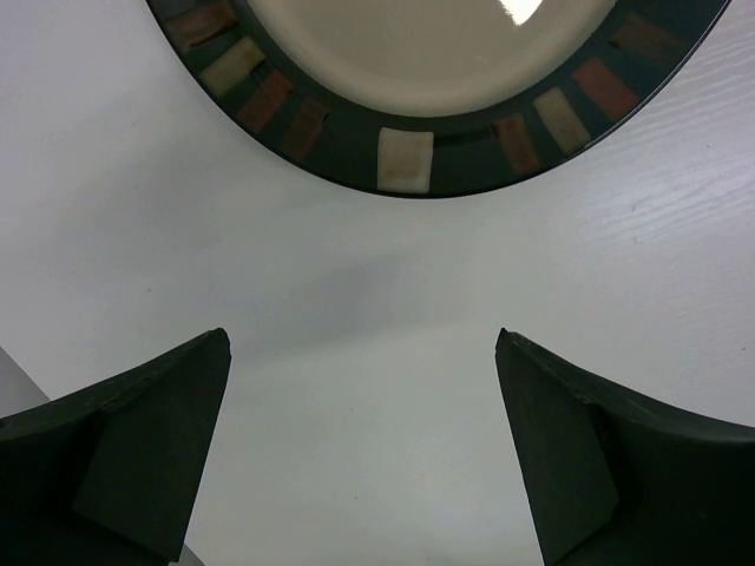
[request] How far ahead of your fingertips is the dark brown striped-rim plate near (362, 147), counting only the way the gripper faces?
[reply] 92 mm
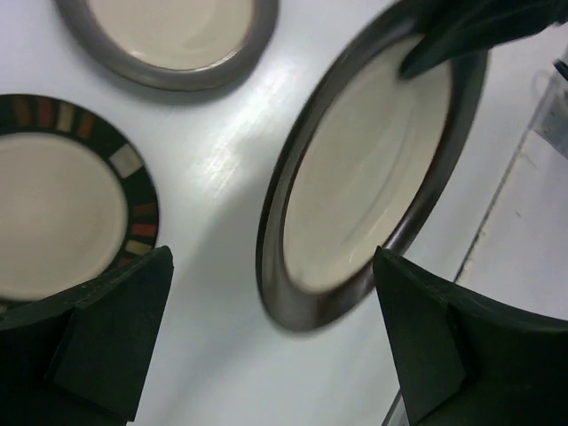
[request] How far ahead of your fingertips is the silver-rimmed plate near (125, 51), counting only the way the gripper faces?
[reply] 278 mm
